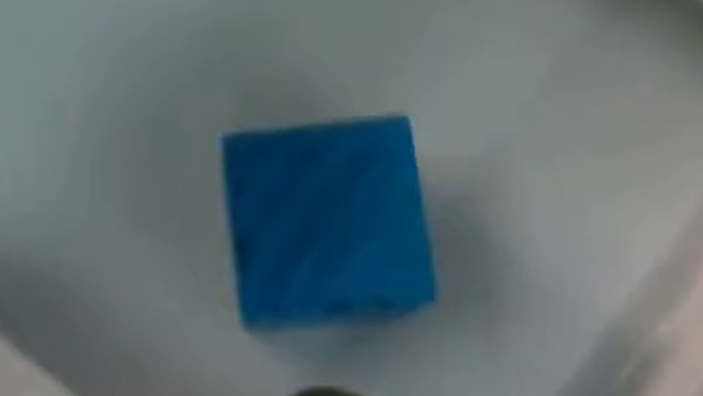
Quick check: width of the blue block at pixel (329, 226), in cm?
4.8 cm.

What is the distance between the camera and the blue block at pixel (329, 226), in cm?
31.9 cm.

